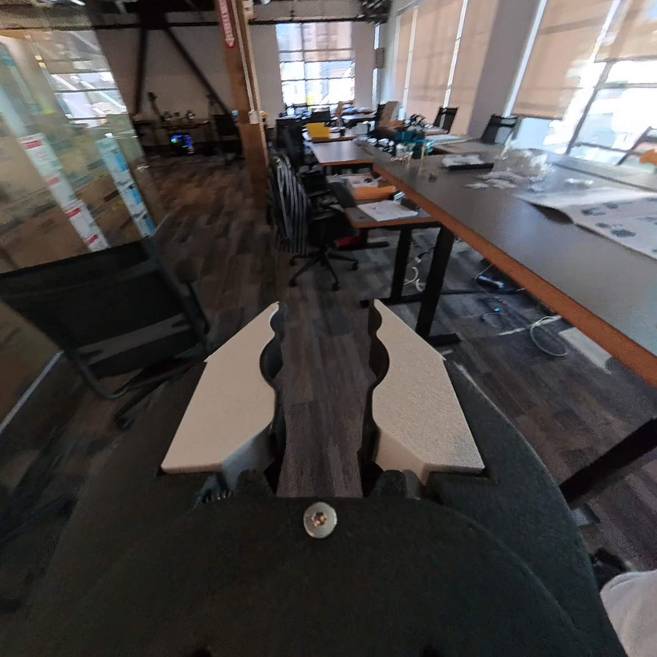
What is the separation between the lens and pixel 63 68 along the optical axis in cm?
236.1

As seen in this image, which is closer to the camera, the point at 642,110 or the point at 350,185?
the point at 350,185

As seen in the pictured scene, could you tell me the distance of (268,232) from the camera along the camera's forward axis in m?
3.404

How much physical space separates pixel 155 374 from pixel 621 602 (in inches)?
59.28

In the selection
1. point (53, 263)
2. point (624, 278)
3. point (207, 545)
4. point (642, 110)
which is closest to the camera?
point (207, 545)

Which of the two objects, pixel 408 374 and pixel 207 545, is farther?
pixel 408 374

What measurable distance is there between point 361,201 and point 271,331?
2087 mm

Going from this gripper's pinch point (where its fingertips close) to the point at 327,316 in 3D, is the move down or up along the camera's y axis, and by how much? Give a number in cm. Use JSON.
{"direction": "up", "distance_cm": 7.7}

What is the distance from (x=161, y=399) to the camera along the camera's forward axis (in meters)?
0.080

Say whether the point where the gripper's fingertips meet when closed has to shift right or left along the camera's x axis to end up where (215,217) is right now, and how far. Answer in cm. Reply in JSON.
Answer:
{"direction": "left", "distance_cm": 160.0}

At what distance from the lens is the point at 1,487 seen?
0.862m

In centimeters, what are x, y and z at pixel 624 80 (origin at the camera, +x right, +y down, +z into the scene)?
(346.9, -290.4, 323.3)

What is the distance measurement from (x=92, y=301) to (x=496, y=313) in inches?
92.70

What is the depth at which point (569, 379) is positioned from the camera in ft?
5.265

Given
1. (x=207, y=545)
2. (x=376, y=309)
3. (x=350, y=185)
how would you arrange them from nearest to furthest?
(x=207, y=545)
(x=376, y=309)
(x=350, y=185)

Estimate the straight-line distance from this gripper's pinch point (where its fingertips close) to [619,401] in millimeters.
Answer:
2096

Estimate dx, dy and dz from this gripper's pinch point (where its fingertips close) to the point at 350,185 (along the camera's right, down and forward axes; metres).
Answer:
(0.165, -1.067, 1.928)

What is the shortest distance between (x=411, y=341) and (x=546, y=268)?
501 millimetres

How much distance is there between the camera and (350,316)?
83.42 inches

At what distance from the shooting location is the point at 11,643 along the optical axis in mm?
904

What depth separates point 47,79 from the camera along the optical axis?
2174 mm

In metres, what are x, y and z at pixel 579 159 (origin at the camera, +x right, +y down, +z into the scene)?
(0.939, -0.631, 1.031)

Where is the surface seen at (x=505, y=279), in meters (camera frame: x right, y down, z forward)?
(1.541, -0.428, 2.403)

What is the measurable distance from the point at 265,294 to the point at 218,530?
2427mm

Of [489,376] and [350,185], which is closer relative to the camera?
[489,376]

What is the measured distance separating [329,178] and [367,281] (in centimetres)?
102.0

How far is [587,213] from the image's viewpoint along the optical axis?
616 mm
